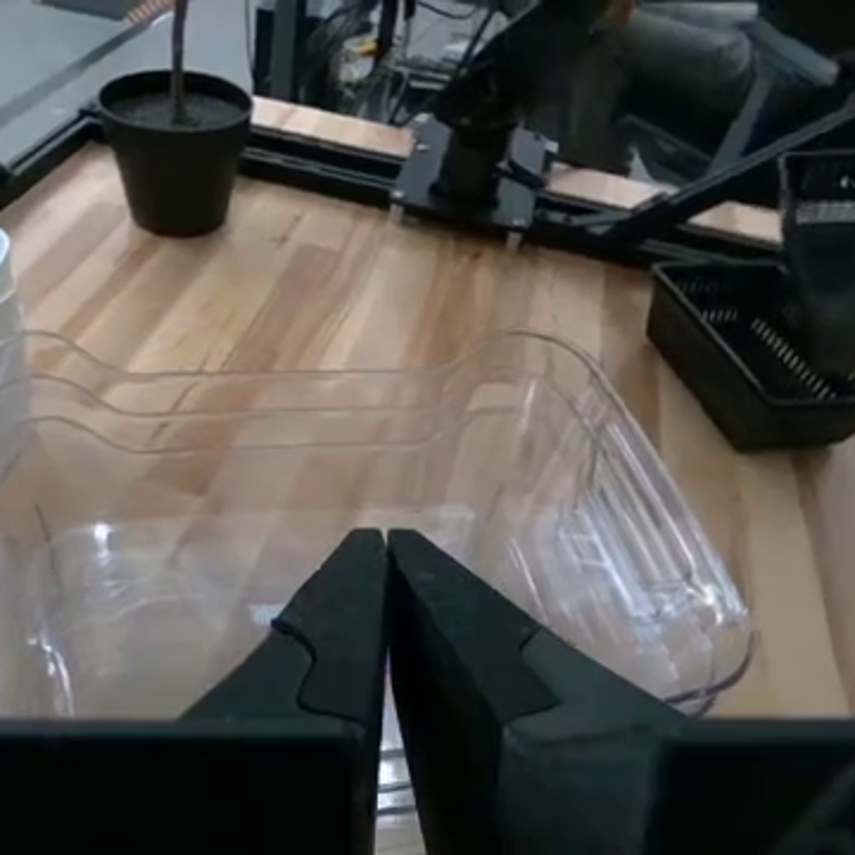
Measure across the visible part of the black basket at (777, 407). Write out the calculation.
Physical size: about 17.5 cm
Edges: (660, 266), (841, 437)
Size in the image = sqrt((841 - 660)^2 + (437 - 266)^2) = 249 px
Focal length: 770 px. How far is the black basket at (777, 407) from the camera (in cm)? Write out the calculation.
Depth = focal length * physical size / size in the image = 770 * 17.5 / 249 = 54.1 cm
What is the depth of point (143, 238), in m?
0.643
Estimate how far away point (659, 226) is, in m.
0.669
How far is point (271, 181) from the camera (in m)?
0.737
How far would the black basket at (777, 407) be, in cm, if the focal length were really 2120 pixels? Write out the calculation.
Depth = focal length * physical size / size in the image = 2120 * 17.5 / 249 = 149.0 cm
